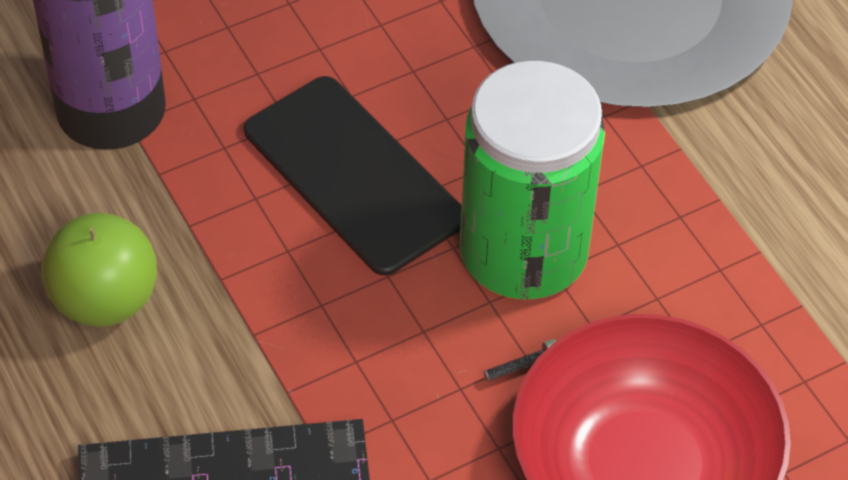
So how far is the bolt seen at x=516, y=363 from the jar seen at x=530, y=179 in m?
=> Around 0.13 m.
How much distance separates the camera from the jar seen at x=530, y=179 in m?
=> I'd estimate 1.27 m.
What is the direct line distance between the phone seen at x=355, y=175 and the spot at pixel x=353, y=217 in m?
=> Roughly 0.03 m in a straight line.
Taking depth into account, what's the distance between the spot at pixel x=117, y=33 and the spot at pixel x=287, y=431 in m?
=> They're about 0.28 m apart.
Looking at this photo, what's the depth of the bolt seen at x=516, y=363 in m?
=> 1.34 m.
